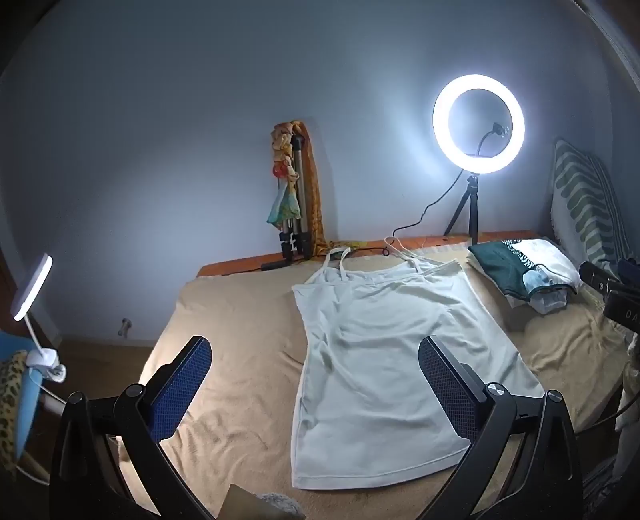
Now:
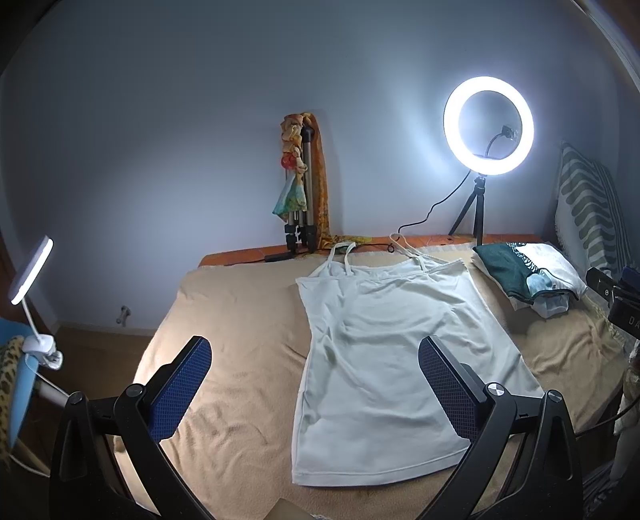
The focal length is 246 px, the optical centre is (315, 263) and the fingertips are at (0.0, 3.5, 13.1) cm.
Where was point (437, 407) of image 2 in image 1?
[434, 409]
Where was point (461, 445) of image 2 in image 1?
[460, 445]
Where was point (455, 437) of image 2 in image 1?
[453, 437]
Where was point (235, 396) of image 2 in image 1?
[234, 403]
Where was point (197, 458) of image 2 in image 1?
[199, 465]
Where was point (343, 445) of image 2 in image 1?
[340, 449]
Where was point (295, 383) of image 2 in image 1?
[293, 389]
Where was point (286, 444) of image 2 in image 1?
[286, 449]
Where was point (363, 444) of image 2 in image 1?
[360, 447]
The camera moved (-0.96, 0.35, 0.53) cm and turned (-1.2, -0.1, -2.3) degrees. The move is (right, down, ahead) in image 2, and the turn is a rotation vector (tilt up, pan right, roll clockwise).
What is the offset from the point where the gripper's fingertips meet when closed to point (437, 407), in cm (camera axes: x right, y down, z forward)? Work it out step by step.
In image 1: (434, 409)
Lens distortion: too large to triangulate
Depth by eye ≈ 23.9 cm
Right of the camera ≈ 15.1 cm
Down from the camera ≈ 17.9 cm
Offset = (right, down, depth) − fingertips = (15.1, 17.9, 23.9) − (0.0, 3.5, 13.1) = (15.1, 14.4, 10.8) cm
Would closing now pinch that exact spot? no
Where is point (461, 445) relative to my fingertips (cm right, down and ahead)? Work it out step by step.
In image 1: (460, 445)
Lens distortion: too large to triangulate
Depth by eye ≈ 18.7 cm
Right of the camera ≈ 17.1 cm
Down from the camera ≈ 21.2 cm
Offset = (right, down, depth) − fingertips = (17.1, 21.2, 18.7) − (0.0, 3.5, 13.1) = (17.1, 17.7, 5.6) cm
Would closing now pinch that exact spot? no
